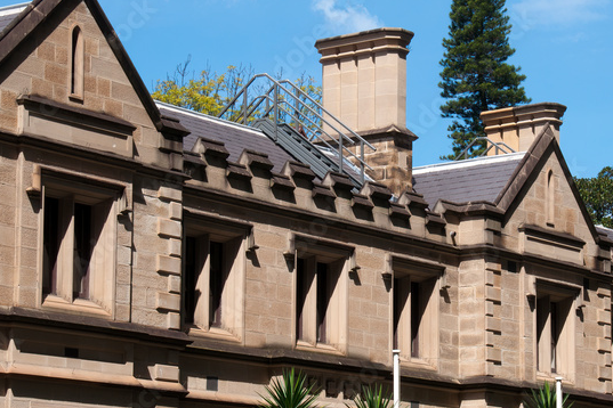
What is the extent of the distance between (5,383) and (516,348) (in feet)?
43.3

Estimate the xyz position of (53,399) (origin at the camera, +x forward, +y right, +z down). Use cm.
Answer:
(2348, -375, 291)

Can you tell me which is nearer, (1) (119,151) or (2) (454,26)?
(1) (119,151)

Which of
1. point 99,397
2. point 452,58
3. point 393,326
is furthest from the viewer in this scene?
point 452,58

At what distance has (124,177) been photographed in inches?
997

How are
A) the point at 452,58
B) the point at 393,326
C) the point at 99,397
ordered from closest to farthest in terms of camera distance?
1. the point at 99,397
2. the point at 393,326
3. the point at 452,58

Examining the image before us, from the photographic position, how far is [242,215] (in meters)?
28.4

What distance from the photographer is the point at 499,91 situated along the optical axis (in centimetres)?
7385

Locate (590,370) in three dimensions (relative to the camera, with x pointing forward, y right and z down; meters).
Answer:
(34.98, 6.38, 3.75)

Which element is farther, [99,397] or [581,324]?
[581,324]

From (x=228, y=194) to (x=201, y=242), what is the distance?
3.22ft

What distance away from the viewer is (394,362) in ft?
92.9

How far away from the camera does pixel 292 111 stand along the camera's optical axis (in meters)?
35.7

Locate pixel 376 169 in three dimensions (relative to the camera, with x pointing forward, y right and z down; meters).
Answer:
(35.11, 1.55, -0.78)

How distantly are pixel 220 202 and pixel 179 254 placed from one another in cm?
205

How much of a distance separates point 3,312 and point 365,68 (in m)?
15.2

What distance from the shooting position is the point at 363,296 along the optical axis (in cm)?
3063

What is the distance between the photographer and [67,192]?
2456cm

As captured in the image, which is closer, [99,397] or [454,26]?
[99,397]

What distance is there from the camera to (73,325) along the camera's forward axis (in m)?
23.7

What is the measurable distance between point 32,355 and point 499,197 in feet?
42.4

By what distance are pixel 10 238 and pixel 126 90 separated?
11.7ft

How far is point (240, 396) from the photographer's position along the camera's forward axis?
27.6 m
